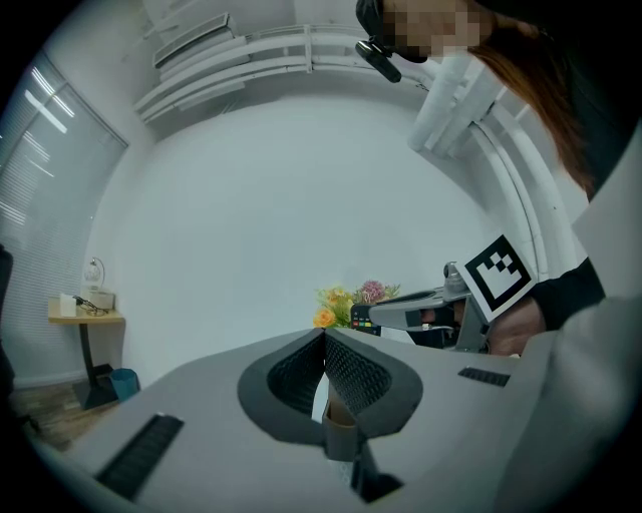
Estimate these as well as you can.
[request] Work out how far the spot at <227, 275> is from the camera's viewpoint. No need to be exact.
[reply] 643 mm
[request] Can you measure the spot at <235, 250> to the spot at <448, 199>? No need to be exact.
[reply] 1207 mm
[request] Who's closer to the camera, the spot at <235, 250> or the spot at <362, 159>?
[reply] the spot at <235, 250>
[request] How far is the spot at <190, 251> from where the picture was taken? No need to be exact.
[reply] 676 mm
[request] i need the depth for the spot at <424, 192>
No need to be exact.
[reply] 719 mm
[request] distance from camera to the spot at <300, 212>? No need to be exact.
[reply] 702 mm
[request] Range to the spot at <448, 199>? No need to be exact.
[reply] 709 mm
